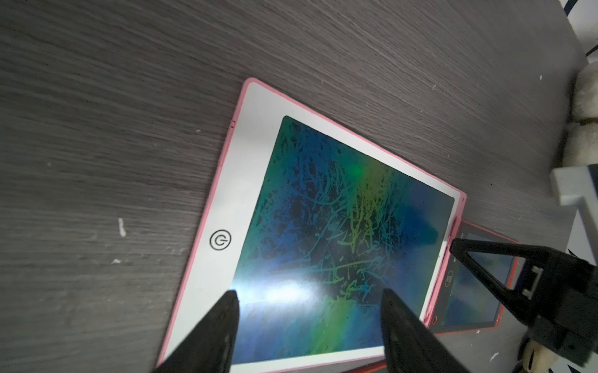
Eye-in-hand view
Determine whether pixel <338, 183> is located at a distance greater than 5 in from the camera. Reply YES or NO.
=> YES
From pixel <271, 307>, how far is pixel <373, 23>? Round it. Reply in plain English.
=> Roughly 9 in in a straight line.
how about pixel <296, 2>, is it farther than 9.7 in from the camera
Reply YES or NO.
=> NO
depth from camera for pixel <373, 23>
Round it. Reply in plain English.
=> I'd say 7 in.
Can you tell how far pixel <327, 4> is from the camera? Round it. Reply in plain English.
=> Maybe 6 in.
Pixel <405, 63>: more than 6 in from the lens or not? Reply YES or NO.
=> YES
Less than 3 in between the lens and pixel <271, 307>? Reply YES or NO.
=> NO
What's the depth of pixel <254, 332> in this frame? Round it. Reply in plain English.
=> Depth: 6 in.
